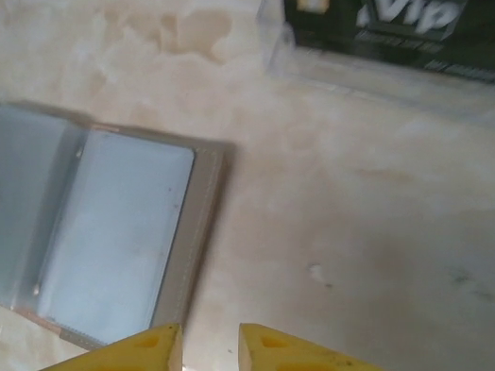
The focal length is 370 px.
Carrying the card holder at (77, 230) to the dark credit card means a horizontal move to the right in the frame.
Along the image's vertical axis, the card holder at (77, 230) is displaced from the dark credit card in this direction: down.
